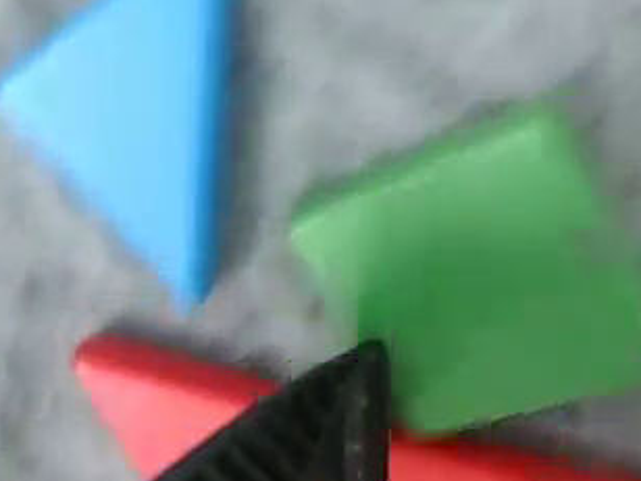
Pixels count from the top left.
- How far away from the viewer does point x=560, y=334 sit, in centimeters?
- 10.6 centimeters.
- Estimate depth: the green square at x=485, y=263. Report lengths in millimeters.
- 104 millimeters.
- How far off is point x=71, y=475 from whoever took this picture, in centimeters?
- 13.2 centimeters.
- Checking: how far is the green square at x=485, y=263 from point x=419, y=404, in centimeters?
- 2.0 centimeters.
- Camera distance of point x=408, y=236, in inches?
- 4.1 inches.
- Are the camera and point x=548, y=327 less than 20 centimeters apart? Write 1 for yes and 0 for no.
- 1
